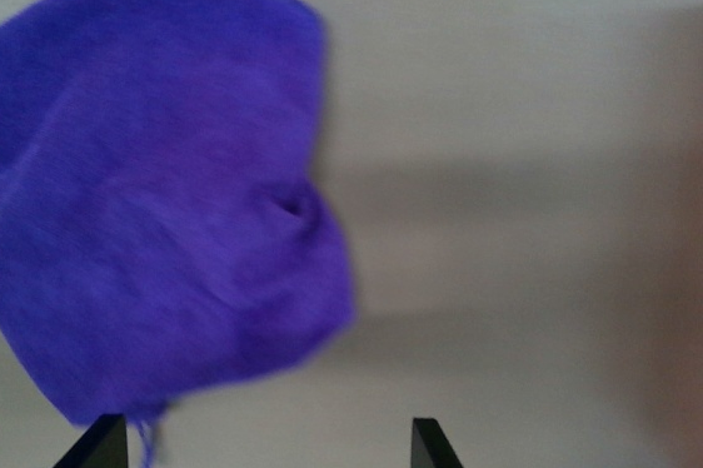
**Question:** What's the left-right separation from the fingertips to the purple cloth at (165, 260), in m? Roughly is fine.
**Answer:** Left by 0.05 m.

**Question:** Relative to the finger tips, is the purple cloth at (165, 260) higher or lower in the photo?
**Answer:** Higher.

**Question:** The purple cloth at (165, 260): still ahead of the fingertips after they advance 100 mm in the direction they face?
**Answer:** No.

